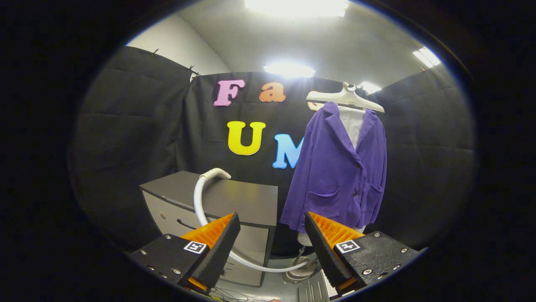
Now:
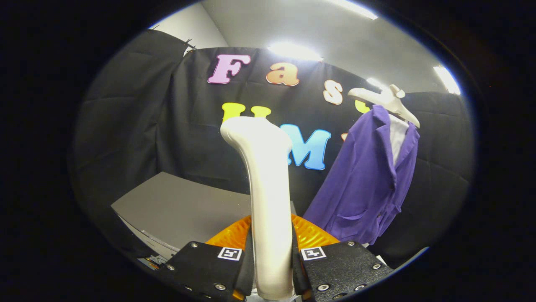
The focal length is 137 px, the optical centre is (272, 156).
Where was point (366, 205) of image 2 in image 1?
[336, 184]
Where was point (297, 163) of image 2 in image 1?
[292, 166]
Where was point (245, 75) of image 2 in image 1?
[242, 97]
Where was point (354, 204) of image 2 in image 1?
[324, 183]
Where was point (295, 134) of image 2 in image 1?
[287, 141]
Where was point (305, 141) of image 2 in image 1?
[296, 146]
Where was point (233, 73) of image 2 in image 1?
[233, 96]
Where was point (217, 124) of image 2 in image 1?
[224, 139]
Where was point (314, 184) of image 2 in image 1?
hidden
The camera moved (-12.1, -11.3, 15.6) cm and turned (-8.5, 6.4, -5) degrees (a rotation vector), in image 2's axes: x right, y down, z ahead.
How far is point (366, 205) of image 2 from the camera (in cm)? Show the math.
Same point in image 1: (336, 184)
Lens distortion: too large to triangulate
Estimated depth ~ 32.8 cm
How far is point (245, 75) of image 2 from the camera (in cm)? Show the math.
Same point in image 1: (242, 97)
Lens distortion: too large to triangulate
Estimated depth ~ 75.9 cm
